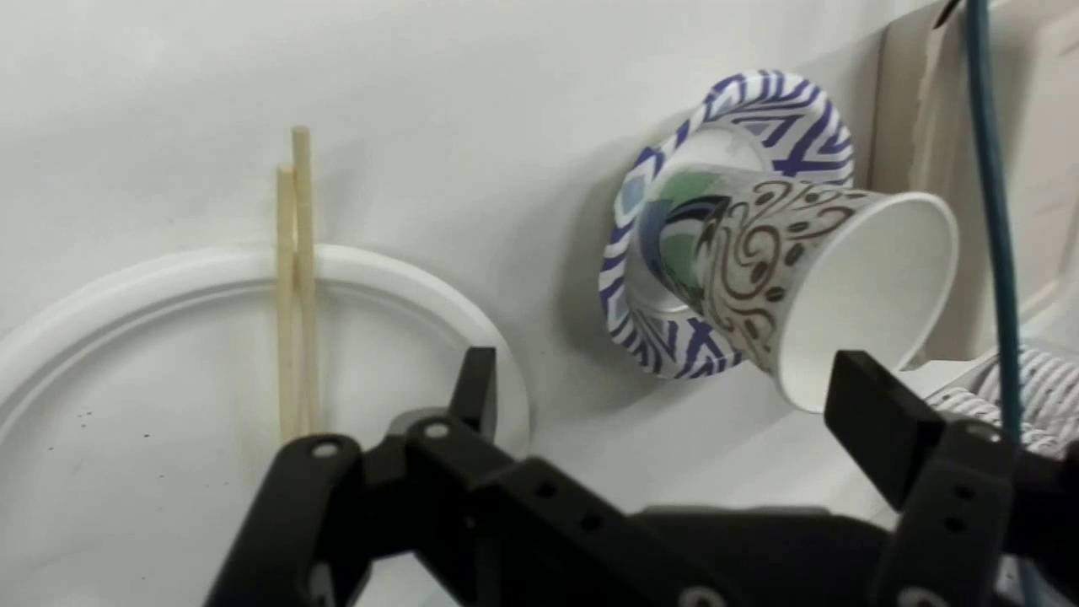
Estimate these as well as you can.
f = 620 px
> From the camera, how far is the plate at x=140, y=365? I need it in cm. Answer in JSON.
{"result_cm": 22.0}
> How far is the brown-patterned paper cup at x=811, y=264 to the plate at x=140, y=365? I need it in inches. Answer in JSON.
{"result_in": 9.2}
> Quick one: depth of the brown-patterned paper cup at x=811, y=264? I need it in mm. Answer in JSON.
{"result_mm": 200}
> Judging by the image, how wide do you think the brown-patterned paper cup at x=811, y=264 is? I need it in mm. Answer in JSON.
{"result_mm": 78}
